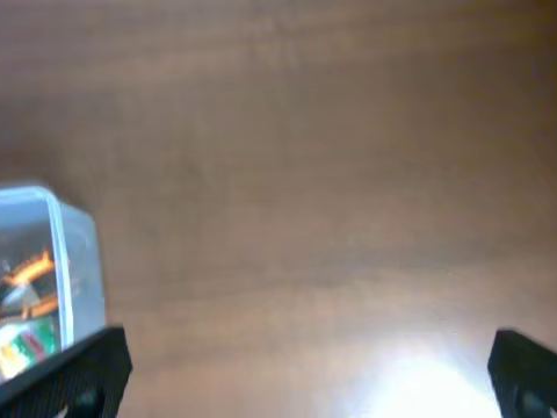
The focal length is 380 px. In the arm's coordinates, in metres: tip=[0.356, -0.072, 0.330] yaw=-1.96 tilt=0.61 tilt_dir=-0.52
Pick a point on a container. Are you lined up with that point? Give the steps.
Container: at (21, 301)
Where the gripper would land if it went straight down: (279, 289)
Offset right in the picture ≈ -0.251 m
Offset up in the picture ≈ -0.012 m
Picture right, in the arm's axes = (cos(yaw), sin(yaw)) = (cos(-1.96), sin(-1.96)) = (-0.379, -0.925)
Picture up, in the arm's axes = (-sin(yaw), cos(yaw)) = (0.925, -0.379)
Move = offset right * picture right + offset up * picture up = -0.251 * (-0.379, -0.925) + (-0.012) * (0.925, -0.379) = (0.084, 0.237) m
Goal = tip + move = (0.356, -0.072) + (0.084, 0.237) = (0.440, 0.165) m
Length of the move = sqrt(0.084^2 + 0.237^2) = 0.251 m
Lined up (within 0.02 m)? 0.251 >= 0.02, so no
